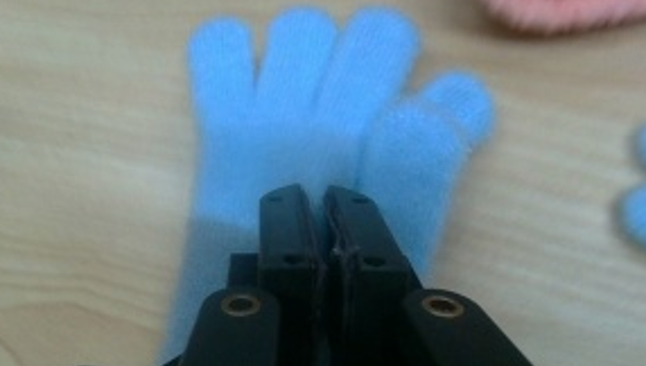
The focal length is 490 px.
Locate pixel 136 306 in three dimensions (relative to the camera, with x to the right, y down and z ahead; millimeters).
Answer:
(-48, 32, 119)

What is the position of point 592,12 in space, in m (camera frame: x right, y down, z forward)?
(0.073, -0.046, 0.146)

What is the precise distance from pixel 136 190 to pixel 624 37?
0.491 ft

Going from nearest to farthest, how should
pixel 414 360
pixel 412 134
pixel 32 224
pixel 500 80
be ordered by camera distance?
1. pixel 414 360
2. pixel 412 134
3. pixel 32 224
4. pixel 500 80

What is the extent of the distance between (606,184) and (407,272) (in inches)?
3.27

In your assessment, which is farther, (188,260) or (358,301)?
(188,260)

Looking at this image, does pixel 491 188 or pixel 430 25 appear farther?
pixel 430 25

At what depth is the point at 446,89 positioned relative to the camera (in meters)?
0.128

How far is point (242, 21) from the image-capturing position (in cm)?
16.8

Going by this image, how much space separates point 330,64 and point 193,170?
0.050 meters

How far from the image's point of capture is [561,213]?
13.0 cm

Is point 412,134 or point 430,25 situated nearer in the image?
point 412,134

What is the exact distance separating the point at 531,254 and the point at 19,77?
0.168 metres

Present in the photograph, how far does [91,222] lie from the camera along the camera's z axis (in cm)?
13.1

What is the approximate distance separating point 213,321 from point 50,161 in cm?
10.7

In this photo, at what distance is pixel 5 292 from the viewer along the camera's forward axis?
121 millimetres

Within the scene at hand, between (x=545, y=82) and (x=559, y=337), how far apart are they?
0.241ft

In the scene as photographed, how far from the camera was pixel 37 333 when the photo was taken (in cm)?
11.6

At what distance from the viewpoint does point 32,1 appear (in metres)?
0.179

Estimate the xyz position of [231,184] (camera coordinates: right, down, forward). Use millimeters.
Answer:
(-20, 0, 106)

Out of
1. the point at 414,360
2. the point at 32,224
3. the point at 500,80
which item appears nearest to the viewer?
the point at 414,360

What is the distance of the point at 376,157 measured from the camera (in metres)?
0.102

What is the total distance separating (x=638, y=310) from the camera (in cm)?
11.7
